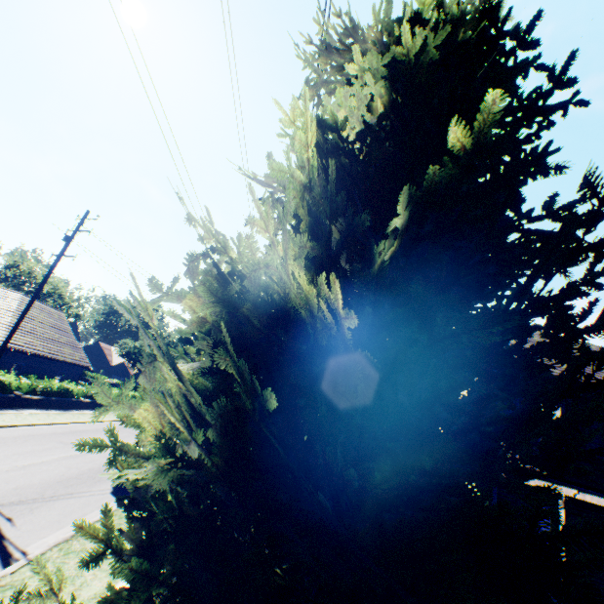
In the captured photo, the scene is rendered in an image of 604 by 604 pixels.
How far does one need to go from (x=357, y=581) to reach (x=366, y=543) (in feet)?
0.60

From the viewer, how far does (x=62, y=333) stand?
30308 mm

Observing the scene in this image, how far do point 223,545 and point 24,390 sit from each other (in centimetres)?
2749

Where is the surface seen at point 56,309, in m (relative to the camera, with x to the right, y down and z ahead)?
(-25.05, 0.78, 31.86)

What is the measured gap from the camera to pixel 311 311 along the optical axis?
1336mm

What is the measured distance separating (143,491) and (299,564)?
1.25m

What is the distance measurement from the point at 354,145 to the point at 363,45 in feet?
3.39

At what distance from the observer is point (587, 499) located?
795cm

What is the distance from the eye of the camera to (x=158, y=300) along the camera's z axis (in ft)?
6.23

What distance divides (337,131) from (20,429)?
22057 mm

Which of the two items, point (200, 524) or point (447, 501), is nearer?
point (447, 501)

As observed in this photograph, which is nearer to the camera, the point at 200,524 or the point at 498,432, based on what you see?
the point at 498,432

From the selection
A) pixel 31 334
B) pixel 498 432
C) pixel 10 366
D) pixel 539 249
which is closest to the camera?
pixel 498 432

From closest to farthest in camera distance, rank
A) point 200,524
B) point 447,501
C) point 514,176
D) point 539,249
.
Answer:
point 447,501
point 514,176
point 200,524
point 539,249

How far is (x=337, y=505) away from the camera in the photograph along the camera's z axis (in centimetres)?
141

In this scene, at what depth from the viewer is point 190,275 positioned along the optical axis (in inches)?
73.9

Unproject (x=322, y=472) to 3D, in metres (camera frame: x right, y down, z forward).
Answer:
(0.10, 0.87, 1.60)

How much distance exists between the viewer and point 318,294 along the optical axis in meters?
1.37

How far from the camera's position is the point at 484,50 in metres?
2.83

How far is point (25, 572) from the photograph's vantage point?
645 cm

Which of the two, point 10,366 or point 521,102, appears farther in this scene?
point 10,366

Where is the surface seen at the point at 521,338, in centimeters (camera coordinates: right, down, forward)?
(130, 21, 184)

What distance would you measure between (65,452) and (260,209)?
62.6 ft
